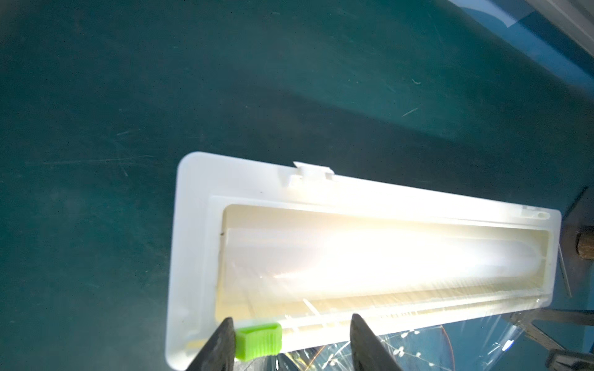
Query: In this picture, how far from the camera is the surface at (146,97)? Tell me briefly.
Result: 14.4 cm, roughly.
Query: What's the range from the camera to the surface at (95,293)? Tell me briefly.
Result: 14.1 cm or so.
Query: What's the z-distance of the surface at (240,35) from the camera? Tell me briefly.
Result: 16.2 cm.
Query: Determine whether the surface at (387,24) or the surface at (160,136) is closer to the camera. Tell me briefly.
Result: Going with the surface at (160,136).
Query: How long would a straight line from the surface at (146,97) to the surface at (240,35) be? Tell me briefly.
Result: Roughly 8.3 cm in a straight line.
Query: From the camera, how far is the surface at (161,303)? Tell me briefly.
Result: 15.4 cm or so.
